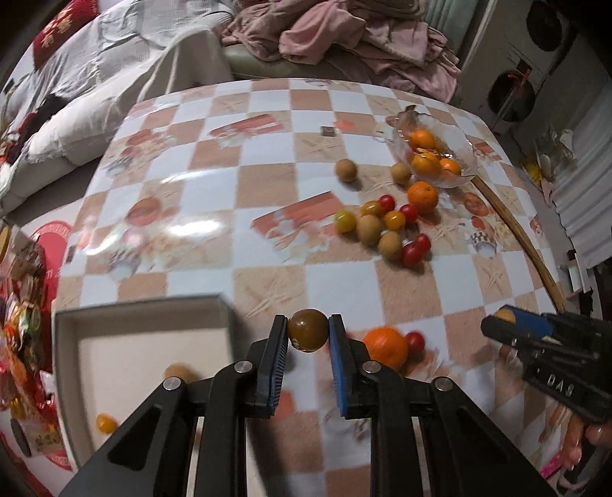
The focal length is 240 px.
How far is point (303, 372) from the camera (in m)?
0.175
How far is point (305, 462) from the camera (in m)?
0.143
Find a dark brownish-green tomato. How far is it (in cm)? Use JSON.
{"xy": [307, 330], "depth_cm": 11.1}
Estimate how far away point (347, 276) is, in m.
0.209
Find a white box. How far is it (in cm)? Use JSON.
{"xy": [141, 306], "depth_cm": 15.6}
